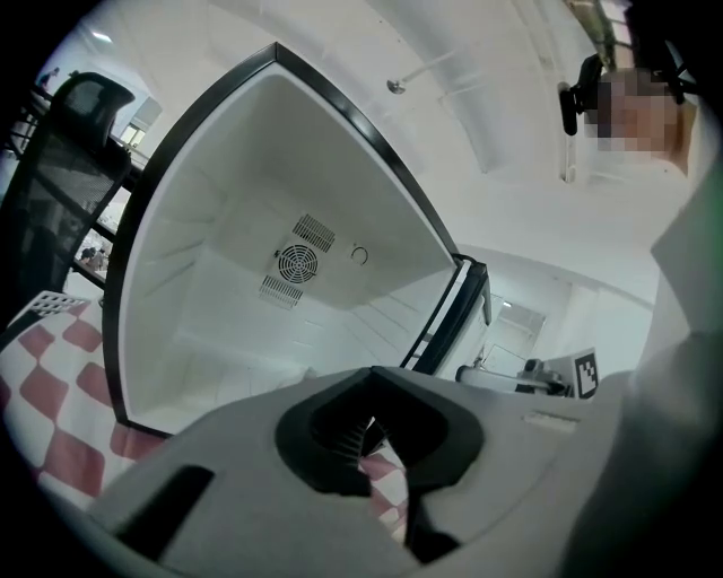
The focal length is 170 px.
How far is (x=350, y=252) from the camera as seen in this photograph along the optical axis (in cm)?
41.9

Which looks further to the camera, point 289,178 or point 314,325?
point 314,325

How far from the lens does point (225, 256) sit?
0.27m

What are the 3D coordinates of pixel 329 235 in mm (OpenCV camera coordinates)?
(-81, -120, 377)

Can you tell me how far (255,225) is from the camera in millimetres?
287

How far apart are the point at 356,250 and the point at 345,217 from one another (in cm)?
9.8

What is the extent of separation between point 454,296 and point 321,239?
0.996ft

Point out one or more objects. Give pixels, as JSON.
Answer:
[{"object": "black chair", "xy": [68, 147]}]

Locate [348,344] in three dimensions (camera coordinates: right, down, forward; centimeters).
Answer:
(-4.2, 15.0, 42.9)

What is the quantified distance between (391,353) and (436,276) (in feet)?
0.60

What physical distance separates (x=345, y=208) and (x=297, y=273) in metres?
0.17

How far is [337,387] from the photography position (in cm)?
8.0

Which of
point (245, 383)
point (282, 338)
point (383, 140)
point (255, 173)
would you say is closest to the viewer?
point (383, 140)

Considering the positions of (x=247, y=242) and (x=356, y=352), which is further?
(x=356, y=352)

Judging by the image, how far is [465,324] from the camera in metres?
0.30

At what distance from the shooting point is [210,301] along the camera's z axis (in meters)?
0.28

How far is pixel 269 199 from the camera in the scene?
28.6cm

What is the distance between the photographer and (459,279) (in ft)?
1.00
